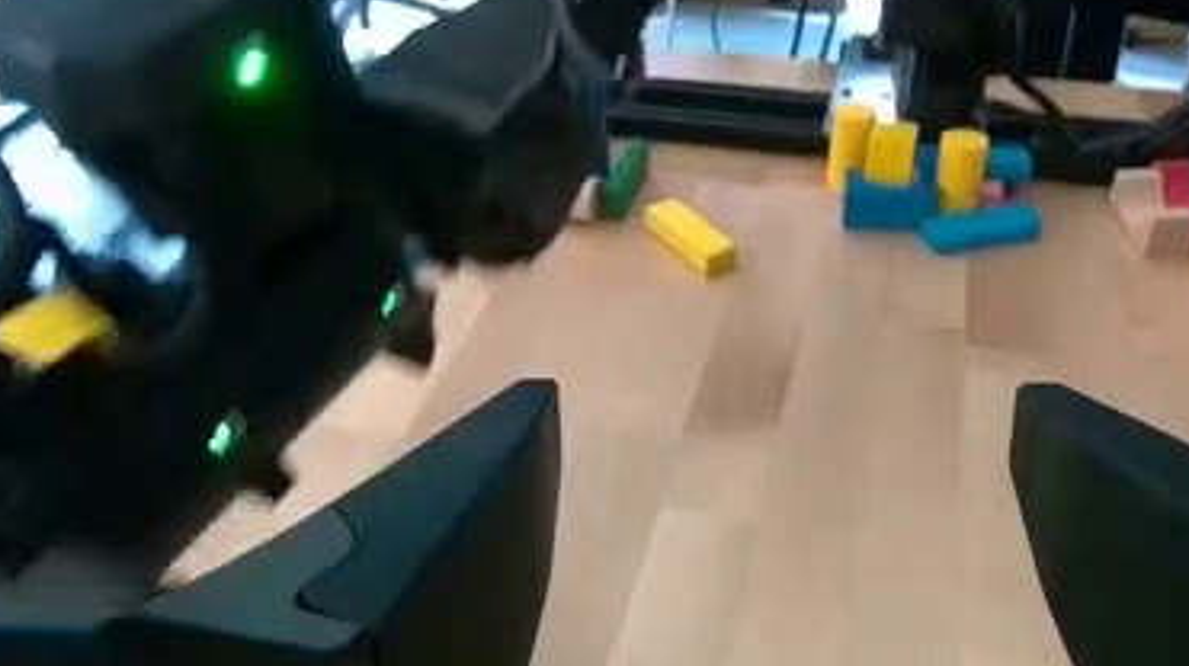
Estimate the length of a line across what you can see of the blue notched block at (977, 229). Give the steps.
True span: about 7.6 cm
Opposite edges: (925, 238), (1039, 220)
Span in the image = sqrt((1039 - 925)^2 + (238 - 220)^2) = 115 px
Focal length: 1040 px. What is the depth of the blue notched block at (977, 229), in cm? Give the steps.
Depth = focal length * true span / span in the image = 1040 * 7.6 / 115 = 68.7 cm
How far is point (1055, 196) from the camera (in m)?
0.72
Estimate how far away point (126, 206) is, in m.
0.25
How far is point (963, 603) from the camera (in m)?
0.44
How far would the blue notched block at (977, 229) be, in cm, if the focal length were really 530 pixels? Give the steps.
Depth = focal length * true span / span in the image = 530 * 7.6 / 115 = 35.0 cm
